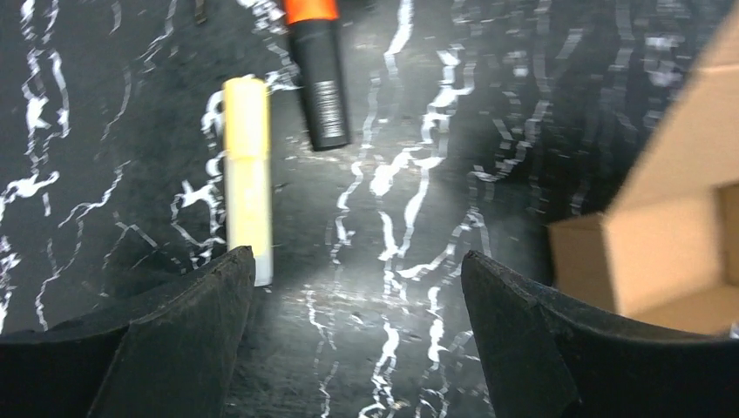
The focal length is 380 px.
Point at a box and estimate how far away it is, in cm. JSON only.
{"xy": [645, 256], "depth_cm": 30.4}
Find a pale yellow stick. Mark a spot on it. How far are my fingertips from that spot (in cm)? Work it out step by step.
Where the fingertips would meet: pixel (356, 257), depth ≈ 14.9 cm
Pale yellow stick: pixel (245, 91), depth ≈ 20.7 cm
Forward = object depth - fingertip depth = 20.7 - 14.9 = 5.8 cm
Right of the fingertips ≈ -6.2 cm
Down from the fingertips ≈ -8.5 cm
Straight-line distance = √(forward² + right² + down²) = √(5.8² + (-6.2)² + (-8.5)²) = 12.0 cm
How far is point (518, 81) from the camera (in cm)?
26.8
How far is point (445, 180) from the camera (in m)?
0.257
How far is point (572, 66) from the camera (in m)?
0.279
